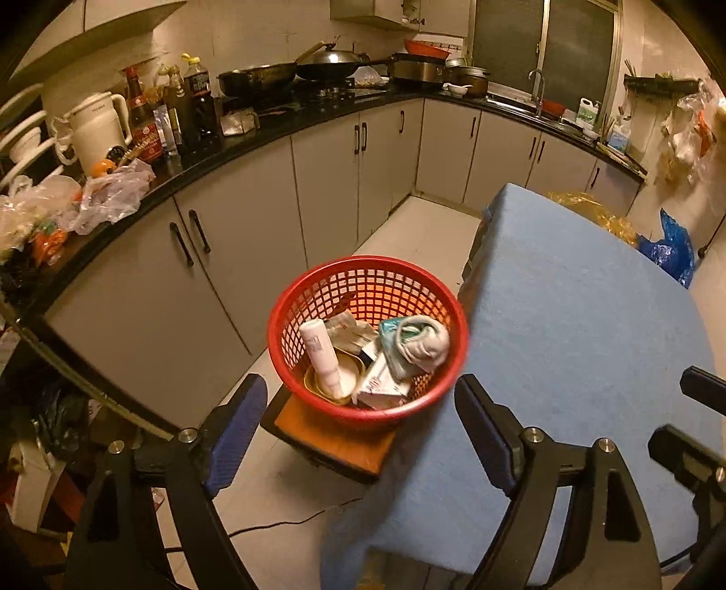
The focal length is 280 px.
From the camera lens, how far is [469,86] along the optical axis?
130.1cm

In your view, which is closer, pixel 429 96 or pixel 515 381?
pixel 515 381

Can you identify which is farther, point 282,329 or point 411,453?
point 282,329

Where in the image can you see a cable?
[282, 523]

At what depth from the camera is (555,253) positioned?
1.280ft

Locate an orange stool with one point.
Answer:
(327, 436)

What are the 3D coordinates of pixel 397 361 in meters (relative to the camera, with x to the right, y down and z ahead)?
(0.041, 0.070, 0.316)

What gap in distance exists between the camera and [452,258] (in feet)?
4.84

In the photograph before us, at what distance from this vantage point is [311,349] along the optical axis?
0.31 m

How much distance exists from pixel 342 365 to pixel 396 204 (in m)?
1.55

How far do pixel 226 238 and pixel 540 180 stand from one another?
1.67 metres

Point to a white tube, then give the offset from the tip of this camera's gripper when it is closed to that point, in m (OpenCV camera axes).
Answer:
[323, 359], offset (-0.043, 0.031, 0.183)

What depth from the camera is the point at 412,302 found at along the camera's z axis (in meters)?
0.36

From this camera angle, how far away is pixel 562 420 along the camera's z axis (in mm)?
215

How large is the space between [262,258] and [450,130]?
4.508 ft

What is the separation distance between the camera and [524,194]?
0.52 meters

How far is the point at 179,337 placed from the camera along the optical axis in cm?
64.0

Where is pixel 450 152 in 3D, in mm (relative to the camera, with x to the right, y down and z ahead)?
(563, -944, 1521)

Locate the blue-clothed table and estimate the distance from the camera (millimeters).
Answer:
[590, 318], 302 millimeters

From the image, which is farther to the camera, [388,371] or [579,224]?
[579,224]

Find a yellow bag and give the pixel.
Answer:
[595,213]

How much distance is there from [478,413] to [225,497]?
1018mm

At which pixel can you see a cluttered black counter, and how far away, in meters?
(282, 123), 0.647 meters
